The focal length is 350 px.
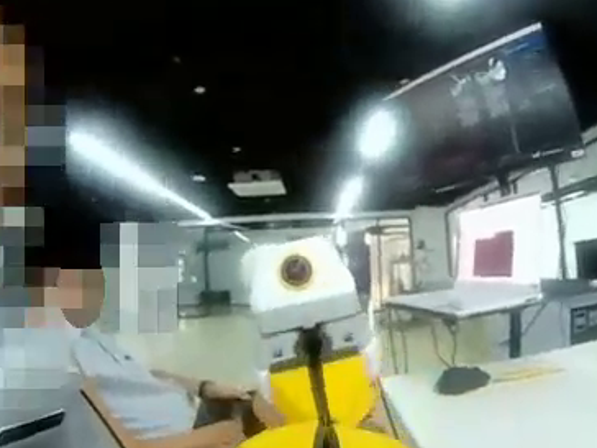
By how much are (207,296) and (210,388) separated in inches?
174.64

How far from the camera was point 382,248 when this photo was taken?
16.160 feet

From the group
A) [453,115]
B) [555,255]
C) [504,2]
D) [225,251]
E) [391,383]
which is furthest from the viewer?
[225,251]

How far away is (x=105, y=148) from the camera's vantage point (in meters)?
3.480

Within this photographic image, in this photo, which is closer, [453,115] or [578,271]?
[453,115]

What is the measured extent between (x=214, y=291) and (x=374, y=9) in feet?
14.538

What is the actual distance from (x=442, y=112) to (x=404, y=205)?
4195mm

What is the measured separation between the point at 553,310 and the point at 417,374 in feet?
5.999

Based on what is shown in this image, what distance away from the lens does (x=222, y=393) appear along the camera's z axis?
882mm

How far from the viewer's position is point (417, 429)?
1.192 ft

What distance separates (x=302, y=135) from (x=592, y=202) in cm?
357.6

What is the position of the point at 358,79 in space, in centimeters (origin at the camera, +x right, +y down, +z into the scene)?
(50.4, -129.1, 285.6)

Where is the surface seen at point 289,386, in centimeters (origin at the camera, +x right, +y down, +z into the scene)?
(-0.5, 8.0, 15.8)

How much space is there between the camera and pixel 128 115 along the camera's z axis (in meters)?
3.062

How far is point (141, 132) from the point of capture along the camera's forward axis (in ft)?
11.264

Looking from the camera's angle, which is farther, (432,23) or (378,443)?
(432,23)

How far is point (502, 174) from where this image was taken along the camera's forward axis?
0.749m

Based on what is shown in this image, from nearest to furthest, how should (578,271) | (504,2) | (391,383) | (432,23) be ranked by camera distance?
(391,383) → (504,2) → (432,23) → (578,271)

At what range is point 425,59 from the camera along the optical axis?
8.267ft

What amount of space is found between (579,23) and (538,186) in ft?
9.948

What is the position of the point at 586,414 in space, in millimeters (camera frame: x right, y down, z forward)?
(367, 235, 277)

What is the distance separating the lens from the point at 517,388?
42.4 cm
